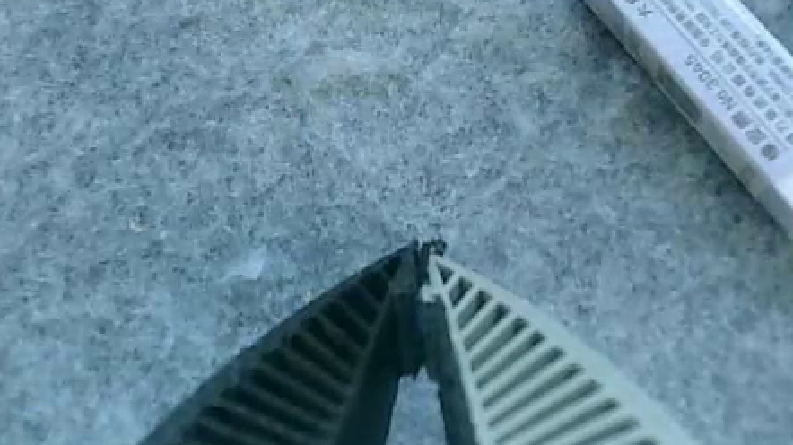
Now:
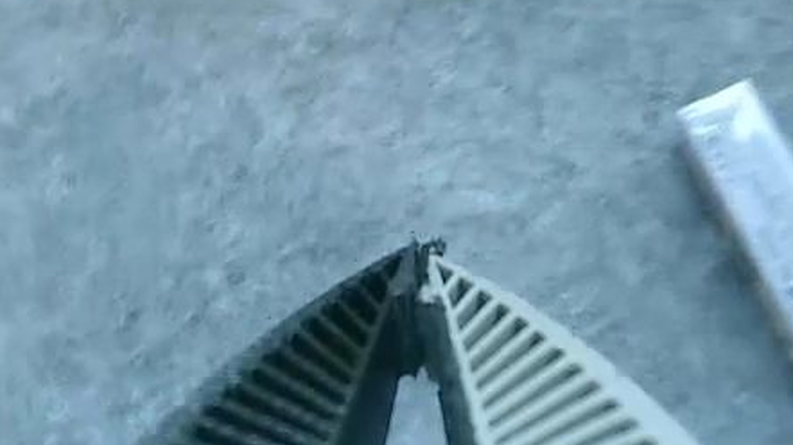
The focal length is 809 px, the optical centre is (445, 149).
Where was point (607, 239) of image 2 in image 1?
[499, 90]
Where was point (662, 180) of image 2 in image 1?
[559, 16]
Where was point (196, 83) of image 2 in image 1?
out of view
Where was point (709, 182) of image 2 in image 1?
[608, 12]
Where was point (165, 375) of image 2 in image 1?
[13, 297]
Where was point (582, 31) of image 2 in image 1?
out of view
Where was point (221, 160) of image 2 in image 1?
[53, 47]
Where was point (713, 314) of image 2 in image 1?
[620, 160]
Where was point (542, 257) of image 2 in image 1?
[429, 118]
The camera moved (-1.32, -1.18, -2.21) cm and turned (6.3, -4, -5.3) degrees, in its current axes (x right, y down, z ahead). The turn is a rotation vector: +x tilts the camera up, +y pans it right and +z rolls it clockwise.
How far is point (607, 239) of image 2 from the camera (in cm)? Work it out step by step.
Match in image 1: (499, 90)
Lens distortion: small
Without the rotation = (499, 90) rotated by (-6.3, 4, 5.3) degrees = (557, 187)
Parallax in y = 187 − 239 = -52 px
Pixels from centre = 187 − 149 = 38 px
Depth = (focal length × move down − pixels from centre × move ahead) ÷ parallax = (809 × (-1.18) − 38 × (-2.21)) ÷ (-52) = (-954.62 − (-83.98)) ÷ (-52) = -870.64 ÷ (-52) = 16.7 cm
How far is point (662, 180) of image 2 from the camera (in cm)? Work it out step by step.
Match in image 1: (559, 16)
Lens distortion: small
Without the rotation = (559, 16) rotated by (-6.3, 4, 5.3) degrees = (623, 119)
Parallax in y = 119 − 180 = -61 px
Pixels from centre = 119 − 149 = -30 px
Depth = (focal length × move down − pixels from centre × move ahead) ÷ parallax = (809 × (-1.18) − (-30) × (-2.21)) ÷ (-61) = (-954.62 − 66.3) ÷ (-61) = -1020.92 ÷ (-61) = 16.7 cm
